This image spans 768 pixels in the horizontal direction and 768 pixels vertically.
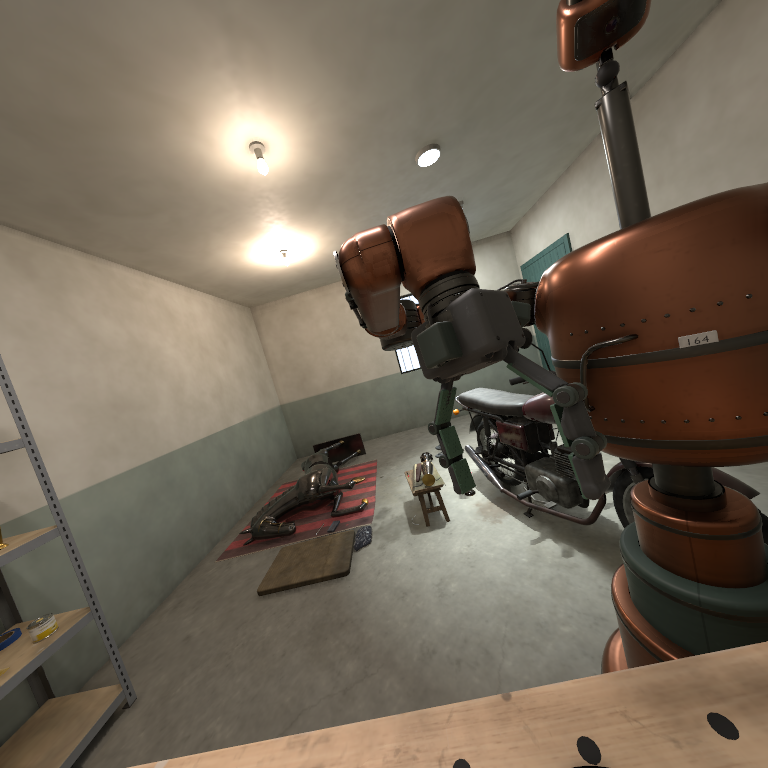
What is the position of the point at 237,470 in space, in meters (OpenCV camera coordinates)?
(-1.713, 1.012, 3.240)

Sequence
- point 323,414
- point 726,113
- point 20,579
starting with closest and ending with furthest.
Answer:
point 20,579, point 726,113, point 323,414

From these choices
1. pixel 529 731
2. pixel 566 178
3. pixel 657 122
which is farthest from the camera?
pixel 566 178

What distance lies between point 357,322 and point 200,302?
2.17 metres

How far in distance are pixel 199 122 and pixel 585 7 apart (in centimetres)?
173.1

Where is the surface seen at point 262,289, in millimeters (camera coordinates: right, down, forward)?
(-1738, -1352, 3963)

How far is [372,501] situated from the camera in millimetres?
2647

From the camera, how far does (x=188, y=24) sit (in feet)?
3.46

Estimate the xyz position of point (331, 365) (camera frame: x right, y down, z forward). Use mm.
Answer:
(-889, -313, 4689)

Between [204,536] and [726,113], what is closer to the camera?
[726,113]

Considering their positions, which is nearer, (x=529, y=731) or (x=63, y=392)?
(x=529, y=731)

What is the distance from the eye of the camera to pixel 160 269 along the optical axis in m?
2.70

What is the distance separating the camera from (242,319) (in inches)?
169.22

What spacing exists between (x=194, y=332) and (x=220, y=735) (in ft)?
10.57

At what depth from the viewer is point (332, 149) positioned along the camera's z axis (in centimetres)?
183.0

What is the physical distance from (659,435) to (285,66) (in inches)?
78.59

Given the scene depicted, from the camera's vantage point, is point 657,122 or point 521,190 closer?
point 657,122

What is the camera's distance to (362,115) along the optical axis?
1642 mm

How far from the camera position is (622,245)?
0.50 m

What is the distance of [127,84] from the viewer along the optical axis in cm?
118.5

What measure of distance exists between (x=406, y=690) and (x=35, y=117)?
9.425 feet

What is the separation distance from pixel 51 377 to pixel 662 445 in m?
2.90

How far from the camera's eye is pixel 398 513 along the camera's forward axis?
7.650 ft
